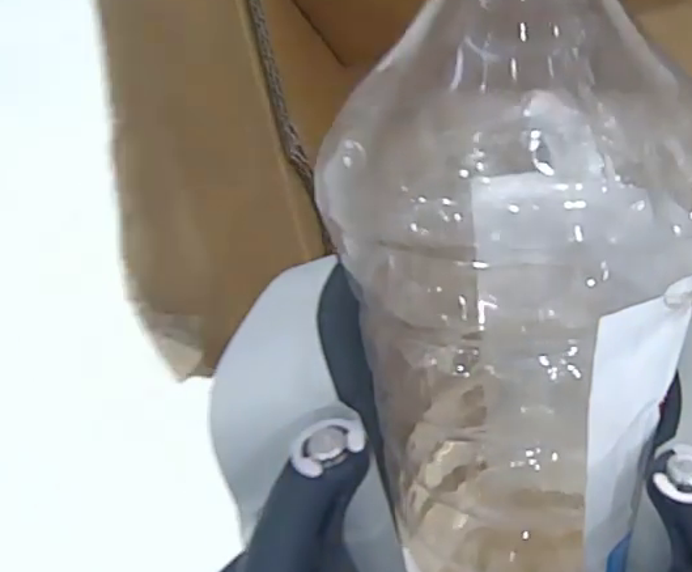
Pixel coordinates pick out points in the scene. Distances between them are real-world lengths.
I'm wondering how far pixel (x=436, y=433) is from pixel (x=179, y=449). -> That's roughly 38.3 cm.
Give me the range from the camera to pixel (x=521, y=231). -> 7.8 cm.
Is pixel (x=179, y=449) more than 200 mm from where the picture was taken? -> yes
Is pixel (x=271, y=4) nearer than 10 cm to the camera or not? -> no
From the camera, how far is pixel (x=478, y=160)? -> About 8.0 cm from the camera.
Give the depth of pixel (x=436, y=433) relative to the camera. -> Depth: 9.6 cm.
